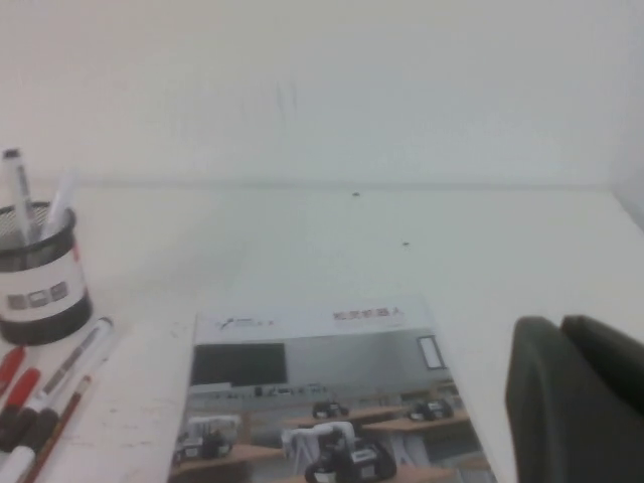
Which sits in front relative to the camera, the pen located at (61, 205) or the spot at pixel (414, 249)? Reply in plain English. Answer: Going with the pen located at (61, 205).
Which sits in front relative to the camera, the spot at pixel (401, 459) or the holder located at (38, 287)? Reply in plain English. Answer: Going with the spot at pixel (401, 459).
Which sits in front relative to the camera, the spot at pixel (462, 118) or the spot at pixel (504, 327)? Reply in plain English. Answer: Going with the spot at pixel (504, 327).
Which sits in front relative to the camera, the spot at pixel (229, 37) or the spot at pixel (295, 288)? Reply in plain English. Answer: Going with the spot at pixel (295, 288).
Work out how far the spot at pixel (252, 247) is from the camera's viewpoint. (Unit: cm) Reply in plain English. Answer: The spot at pixel (252, 247) sits about 67.9 cm away.
